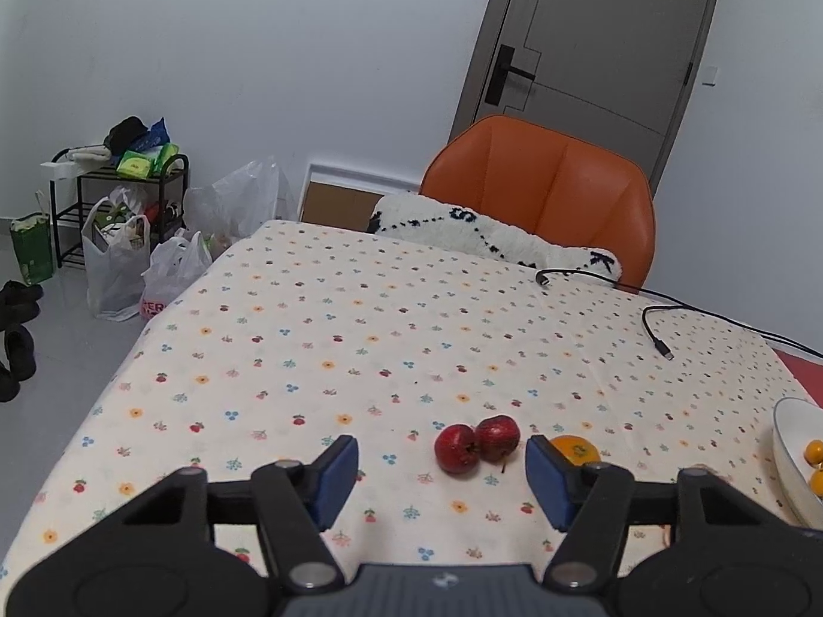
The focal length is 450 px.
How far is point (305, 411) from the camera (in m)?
0.237
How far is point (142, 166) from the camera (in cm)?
124.7
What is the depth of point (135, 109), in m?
1.300
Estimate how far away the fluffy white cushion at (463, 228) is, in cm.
83.4
